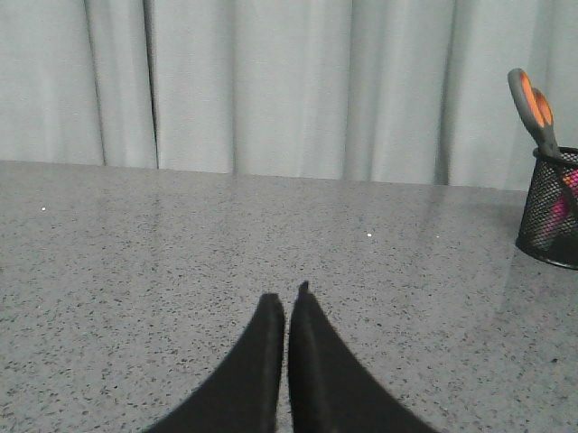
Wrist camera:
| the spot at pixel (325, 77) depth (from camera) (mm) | 578 |
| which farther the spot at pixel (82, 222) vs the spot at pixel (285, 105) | spot at pixel (285, 105) |
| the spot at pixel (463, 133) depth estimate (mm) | 632 |
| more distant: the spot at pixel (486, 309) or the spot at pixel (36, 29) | spot at pixel (36, 29) |
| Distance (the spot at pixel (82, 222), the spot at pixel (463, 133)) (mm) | 501 |
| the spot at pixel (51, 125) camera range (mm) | 597 |
